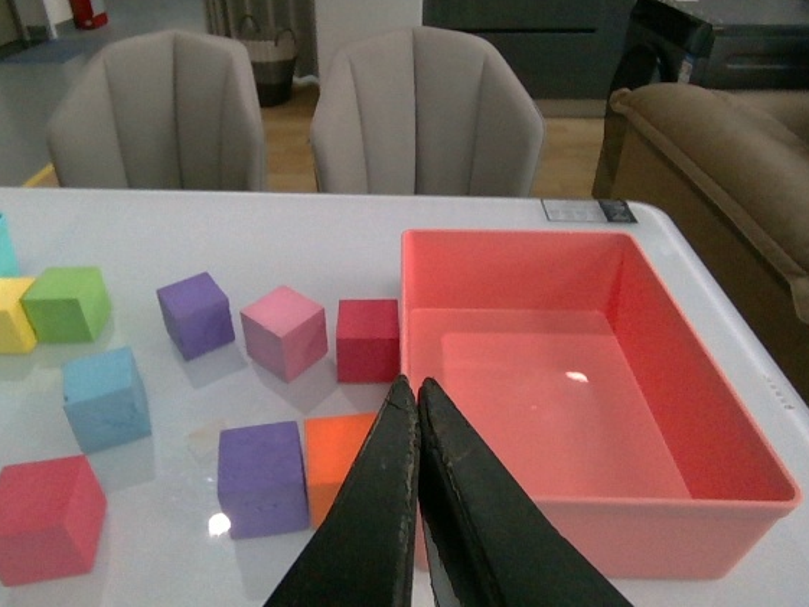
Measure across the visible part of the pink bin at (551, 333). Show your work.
Real span ≈ 37.1 cm
Opposite edges: (440, 230), (753, 543)
Span in pixels = √((753 - 440)² + (543 - 230)²) = 443 px
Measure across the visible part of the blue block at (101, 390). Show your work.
Real span ≈ 8.3 cm
Opposite edges: (91, 354), (117, 444)
Span in pixels = √((117 - 91)² + (444 - 354)²) = 94 px
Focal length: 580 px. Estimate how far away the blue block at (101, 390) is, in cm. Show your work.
Distance from the camera = focal length × real span / span in pixels = 580 × 8.3 / 94 = 51.2 cm
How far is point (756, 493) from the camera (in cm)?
38.5
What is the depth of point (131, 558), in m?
0.42
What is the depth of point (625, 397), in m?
0.55
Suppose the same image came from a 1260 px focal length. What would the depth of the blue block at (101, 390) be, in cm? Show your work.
Distance from the camera = focal length × real span / span in pixels = 1260 × 8.3 / 94 = 111.3 cm
